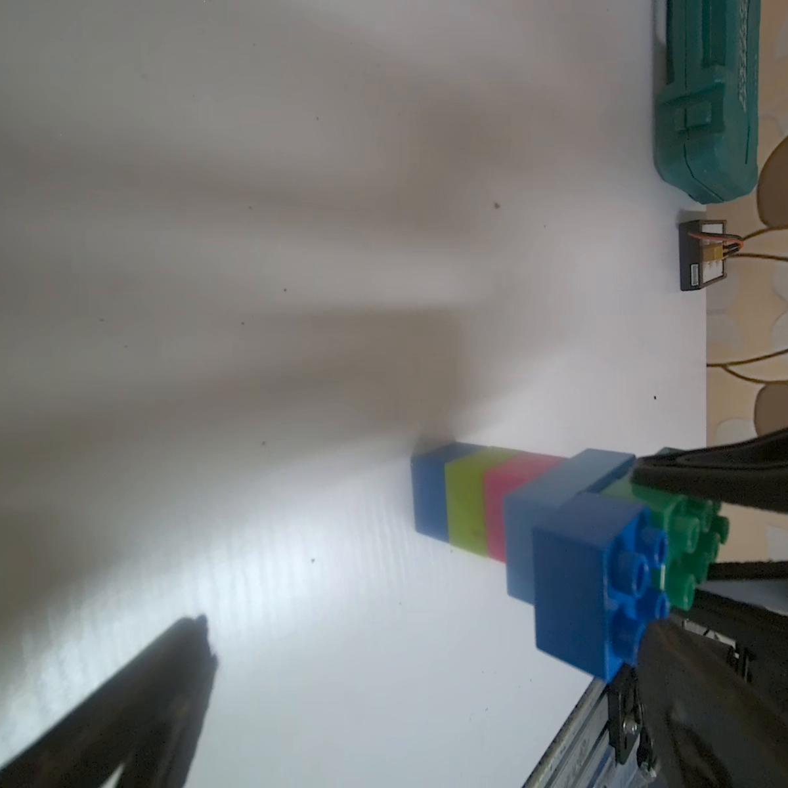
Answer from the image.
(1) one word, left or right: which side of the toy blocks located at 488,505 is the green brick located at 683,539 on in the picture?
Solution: Right.
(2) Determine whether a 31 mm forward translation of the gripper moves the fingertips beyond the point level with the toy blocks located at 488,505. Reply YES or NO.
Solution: NO.
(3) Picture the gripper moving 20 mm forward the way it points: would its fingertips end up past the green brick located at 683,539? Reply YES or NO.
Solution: NO.
